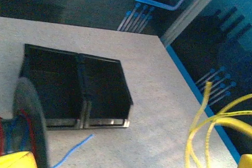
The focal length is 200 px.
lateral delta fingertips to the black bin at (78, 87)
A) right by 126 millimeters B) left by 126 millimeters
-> B) left by 126 millimeters
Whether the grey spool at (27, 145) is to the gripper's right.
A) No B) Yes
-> A) No
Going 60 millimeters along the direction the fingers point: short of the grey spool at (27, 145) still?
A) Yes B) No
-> A) Yes
